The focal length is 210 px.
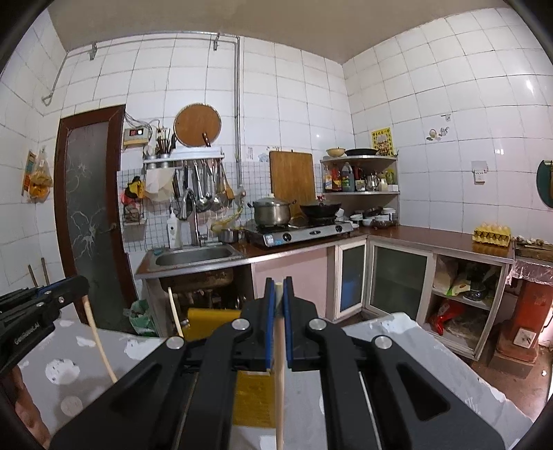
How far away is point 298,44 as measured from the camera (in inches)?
64.17

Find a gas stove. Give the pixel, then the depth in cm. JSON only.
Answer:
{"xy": [304, 234], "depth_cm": 131.8}

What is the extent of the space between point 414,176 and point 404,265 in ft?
2.858

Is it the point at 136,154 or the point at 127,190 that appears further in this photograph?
the point at 136,154

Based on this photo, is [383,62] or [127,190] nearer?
[127,190]

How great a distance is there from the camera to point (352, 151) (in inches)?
70.19

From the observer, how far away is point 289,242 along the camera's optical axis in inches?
51.64

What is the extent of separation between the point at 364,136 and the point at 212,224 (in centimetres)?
177.8

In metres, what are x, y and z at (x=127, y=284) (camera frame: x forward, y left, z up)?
(1.285, 1.135, -0.435)

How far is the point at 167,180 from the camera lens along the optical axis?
48.75 inches

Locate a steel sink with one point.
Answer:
(194, 258)

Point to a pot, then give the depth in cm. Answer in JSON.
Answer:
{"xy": [271, 211], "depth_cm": 133.2}

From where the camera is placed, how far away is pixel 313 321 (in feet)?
0.263

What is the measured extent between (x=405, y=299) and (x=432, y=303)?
20.9cm

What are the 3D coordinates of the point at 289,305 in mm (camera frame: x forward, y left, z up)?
(95, -6, -37)

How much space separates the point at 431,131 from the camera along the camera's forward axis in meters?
1.318

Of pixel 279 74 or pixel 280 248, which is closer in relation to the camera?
pixel 280 248

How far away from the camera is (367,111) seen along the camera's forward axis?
1893 mm

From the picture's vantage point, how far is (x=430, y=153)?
1384mm

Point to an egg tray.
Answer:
(491, 235)

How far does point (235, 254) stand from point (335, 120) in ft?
5.756
